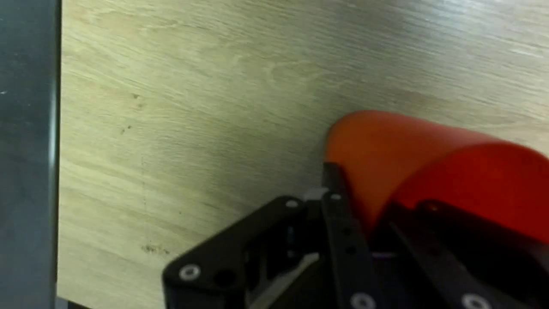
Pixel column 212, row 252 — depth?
3.6 in
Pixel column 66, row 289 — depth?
14.2 in
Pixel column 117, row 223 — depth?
12.5 in
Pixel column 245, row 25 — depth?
9.4 in
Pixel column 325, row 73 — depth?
9.4 in
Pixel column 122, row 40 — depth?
10.2 in
